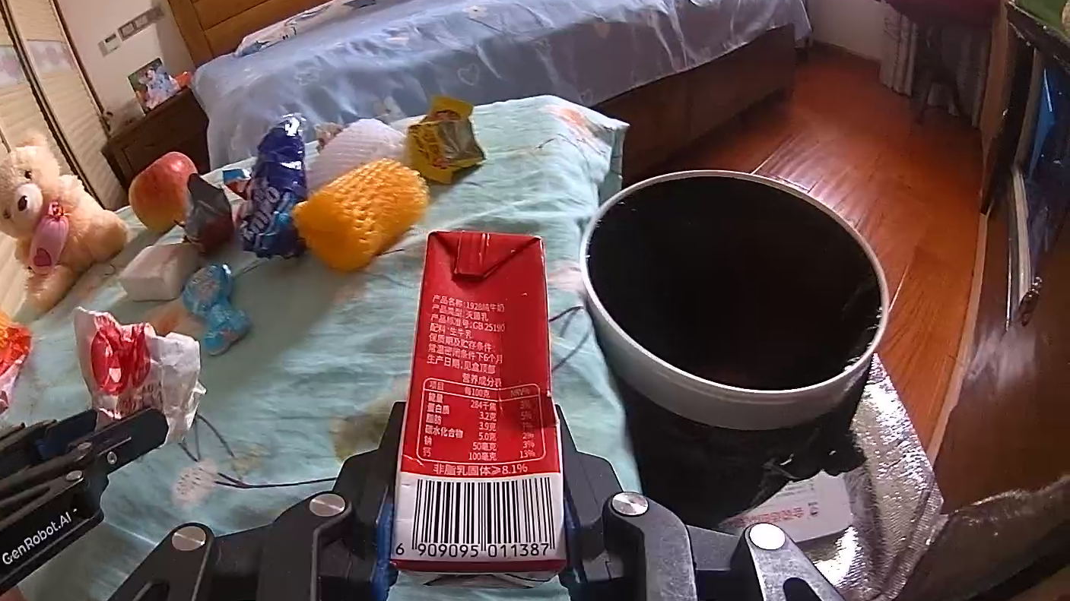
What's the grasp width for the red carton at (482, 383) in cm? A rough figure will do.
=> 3 cm
